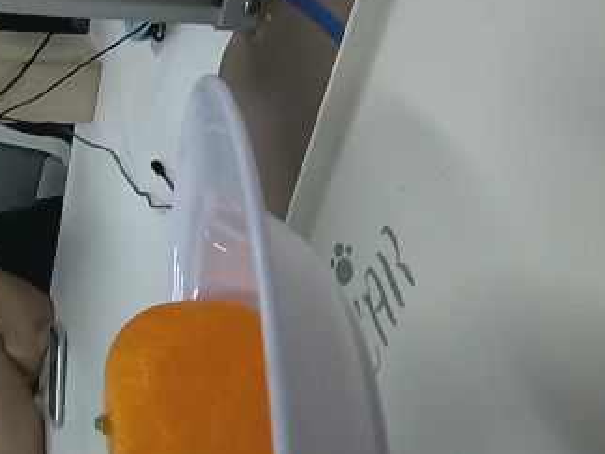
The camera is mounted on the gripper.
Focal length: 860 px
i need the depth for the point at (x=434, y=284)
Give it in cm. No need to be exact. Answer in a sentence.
In camera coordinates, the point at (x=434, y=284) has a depth of 35 centimeters.
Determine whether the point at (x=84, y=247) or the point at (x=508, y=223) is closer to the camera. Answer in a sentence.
The point at (x=84, y=247) and the point at (x=508, y=223) differ in depth, and the closer of them is the point at (x=508, y=223).
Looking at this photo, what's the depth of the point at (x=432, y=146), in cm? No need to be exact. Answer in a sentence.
The distance from the camera to the point at (x=432, y=146) is 35 centimeters.
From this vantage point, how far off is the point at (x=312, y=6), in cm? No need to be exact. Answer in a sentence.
Seen from the camera, the point at (x=312, y=6) lies at a depth of 43 centimeters.
